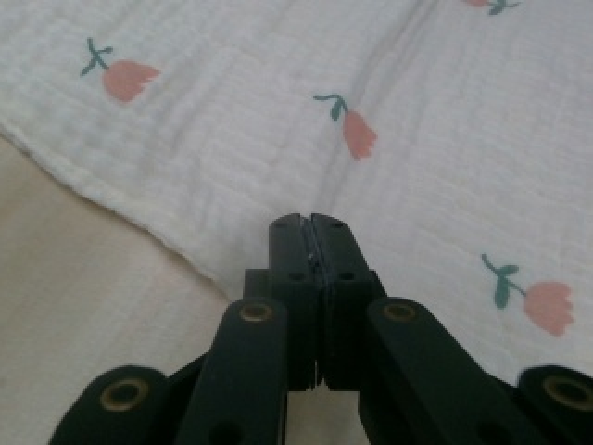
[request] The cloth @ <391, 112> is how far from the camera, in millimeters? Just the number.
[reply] 148
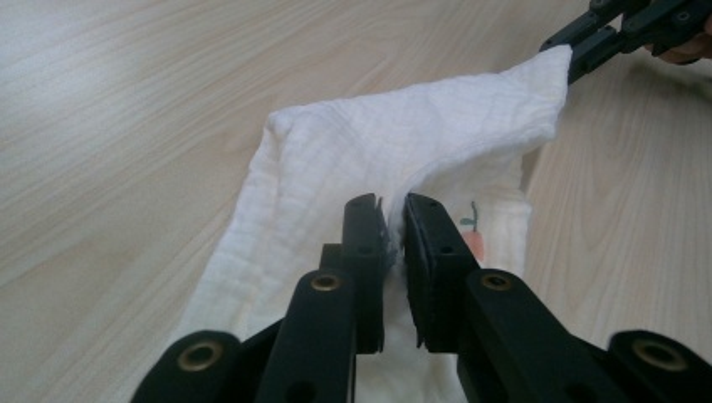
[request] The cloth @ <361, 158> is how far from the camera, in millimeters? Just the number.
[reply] 163
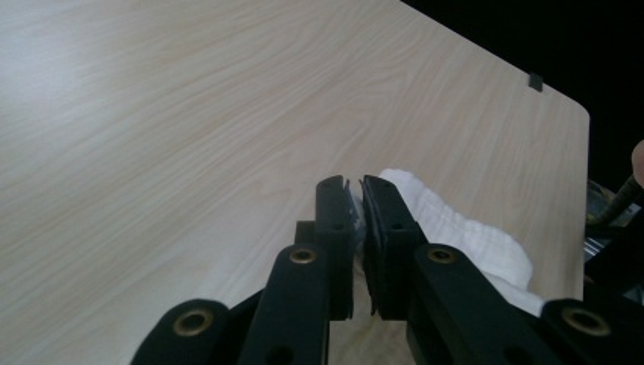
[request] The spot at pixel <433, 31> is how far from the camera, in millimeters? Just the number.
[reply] 494
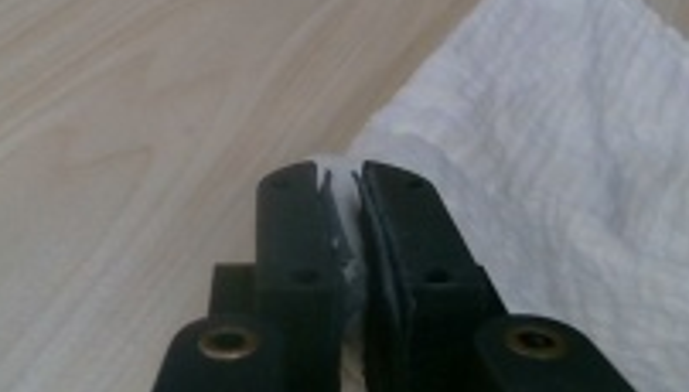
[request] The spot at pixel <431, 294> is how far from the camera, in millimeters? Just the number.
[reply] 77
